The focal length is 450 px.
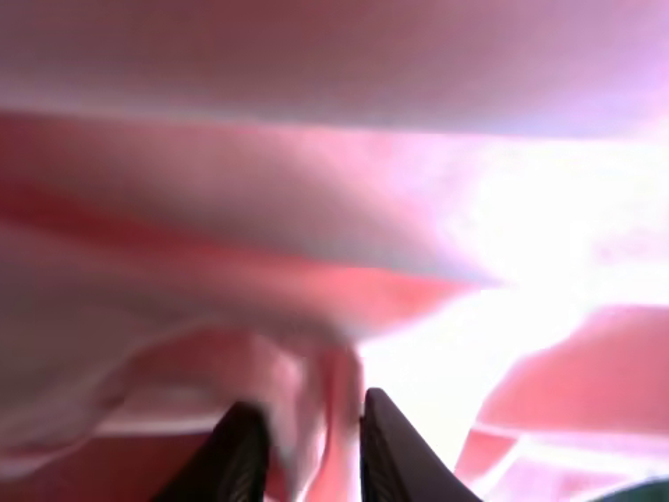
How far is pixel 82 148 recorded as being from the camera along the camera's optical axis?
0.078 meters

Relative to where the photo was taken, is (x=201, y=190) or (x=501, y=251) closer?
(x=201, y=190)

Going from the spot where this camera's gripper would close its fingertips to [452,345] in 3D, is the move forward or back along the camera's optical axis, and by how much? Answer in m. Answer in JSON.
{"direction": "forward", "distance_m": 0.019}

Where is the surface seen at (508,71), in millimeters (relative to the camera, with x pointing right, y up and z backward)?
(33, 35, -90)

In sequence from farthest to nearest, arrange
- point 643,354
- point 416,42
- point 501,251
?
1. point 643,354
2. point 501,251
3. point 416,42

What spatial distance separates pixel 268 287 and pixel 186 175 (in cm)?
2.8

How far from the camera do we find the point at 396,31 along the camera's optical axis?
81 mm

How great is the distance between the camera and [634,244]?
0.372ft

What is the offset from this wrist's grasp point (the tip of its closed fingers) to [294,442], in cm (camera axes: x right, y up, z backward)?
(-0.2, -0.9, -0.6)

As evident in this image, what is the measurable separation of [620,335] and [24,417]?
0.478 ft

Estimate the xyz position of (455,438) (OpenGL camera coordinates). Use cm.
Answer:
(3.2, -5.1, -12.4)

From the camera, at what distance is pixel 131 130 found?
0.079 m

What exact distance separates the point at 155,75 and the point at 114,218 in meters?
0.028

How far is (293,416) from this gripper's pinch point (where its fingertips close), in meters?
0.006

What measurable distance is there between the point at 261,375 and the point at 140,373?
0.025 m

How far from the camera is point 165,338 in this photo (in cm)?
9.1

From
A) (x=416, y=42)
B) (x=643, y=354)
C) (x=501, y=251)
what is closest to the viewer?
(x=416, y=42)

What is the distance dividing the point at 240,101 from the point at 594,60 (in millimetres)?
69

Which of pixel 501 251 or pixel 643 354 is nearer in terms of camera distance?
pixel 501 251

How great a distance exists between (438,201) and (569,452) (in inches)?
3.68

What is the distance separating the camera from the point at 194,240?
0.089 m

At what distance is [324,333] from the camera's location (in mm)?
101

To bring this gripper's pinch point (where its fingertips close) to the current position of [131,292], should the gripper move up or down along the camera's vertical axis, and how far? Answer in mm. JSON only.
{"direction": "up", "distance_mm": 26}

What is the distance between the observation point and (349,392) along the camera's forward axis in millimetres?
103

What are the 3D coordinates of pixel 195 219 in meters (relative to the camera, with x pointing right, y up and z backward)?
(-0.027, 0.006, -0.088)

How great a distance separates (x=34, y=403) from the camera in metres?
0.088

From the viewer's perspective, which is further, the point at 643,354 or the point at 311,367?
the point at 643,354
